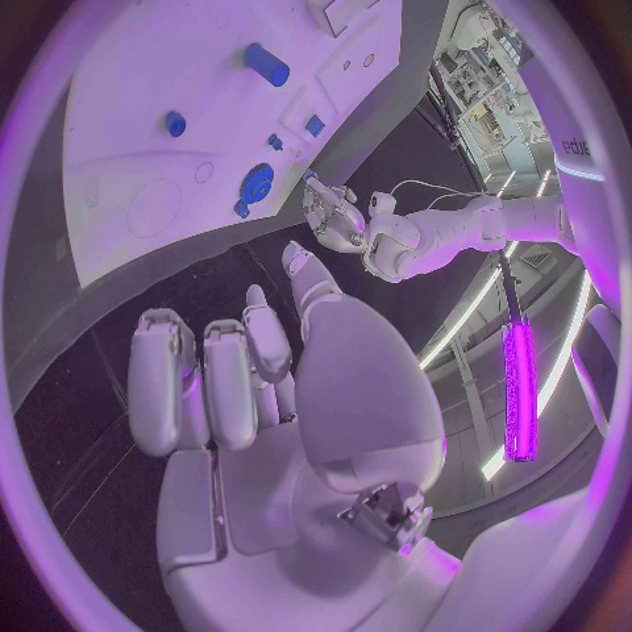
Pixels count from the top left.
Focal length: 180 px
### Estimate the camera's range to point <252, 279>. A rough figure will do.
869mm

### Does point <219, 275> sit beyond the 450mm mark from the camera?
yes

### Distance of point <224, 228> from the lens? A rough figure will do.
286mm

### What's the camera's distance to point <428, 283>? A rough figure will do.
1052mm

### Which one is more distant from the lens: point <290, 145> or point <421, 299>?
point <421, 299>

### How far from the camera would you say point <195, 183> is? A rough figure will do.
159mm

